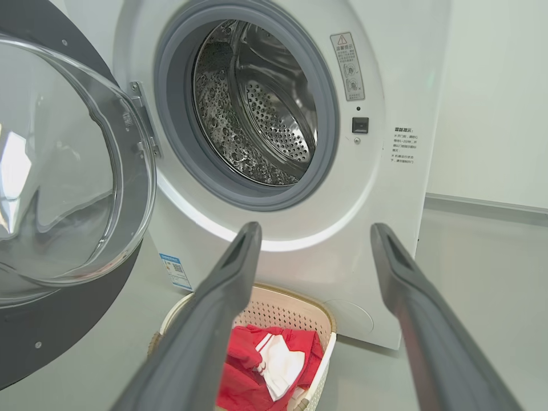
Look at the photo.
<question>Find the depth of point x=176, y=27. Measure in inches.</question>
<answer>About 17.1 inches.</answer>
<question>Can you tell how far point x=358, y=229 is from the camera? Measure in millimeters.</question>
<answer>About 418 millimeters.</answer>
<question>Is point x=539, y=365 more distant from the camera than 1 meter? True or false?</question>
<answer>False.</answer>
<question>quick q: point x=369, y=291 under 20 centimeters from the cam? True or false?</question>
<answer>False.</answer>
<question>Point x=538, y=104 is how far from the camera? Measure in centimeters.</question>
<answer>About 75.0 centimeters.</answer>
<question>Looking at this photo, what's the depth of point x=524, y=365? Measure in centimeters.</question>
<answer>About 46.7 centimeters.</answer>
